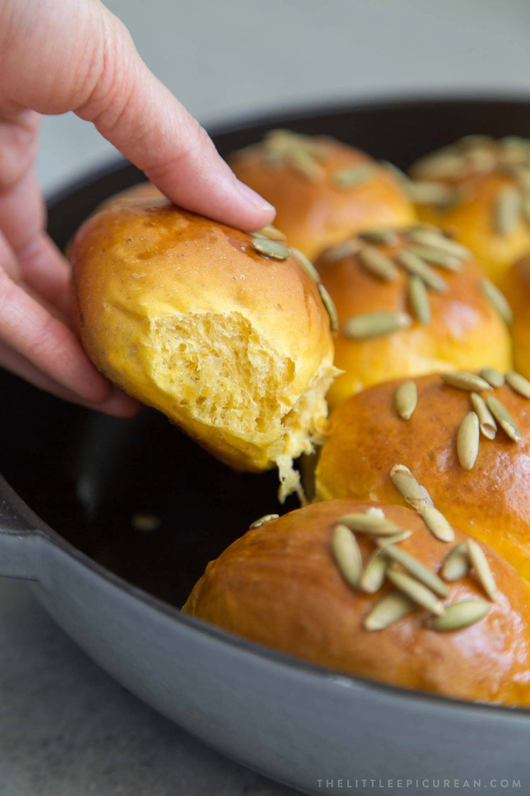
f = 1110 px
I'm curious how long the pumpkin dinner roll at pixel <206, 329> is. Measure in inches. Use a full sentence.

Measured end to end, the pumpkin dinner roll at pixel <206, 329> is approximately 3 in.

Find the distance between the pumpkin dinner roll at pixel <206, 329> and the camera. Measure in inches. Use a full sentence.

The camera sees the pumpkin dinner roll at pixel <206, 329> at a depth of 10 in.

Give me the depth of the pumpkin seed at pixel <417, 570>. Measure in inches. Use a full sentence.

The depth of the pumpkin seed at pixel <417, 570> is 9 in.

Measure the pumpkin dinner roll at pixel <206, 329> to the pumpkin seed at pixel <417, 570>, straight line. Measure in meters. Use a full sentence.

As the crow flies, the pumpkin dinner roll at pixel <206, 329> to the pumpkin seed at pixel <417, 570> is 0.07 m.

